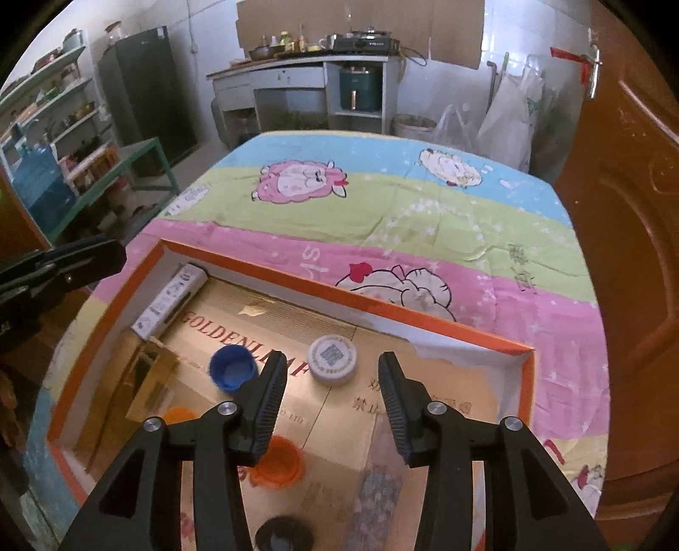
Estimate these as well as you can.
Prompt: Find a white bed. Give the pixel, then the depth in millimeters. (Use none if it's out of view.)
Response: none

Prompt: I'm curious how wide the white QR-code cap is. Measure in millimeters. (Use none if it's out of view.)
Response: 29

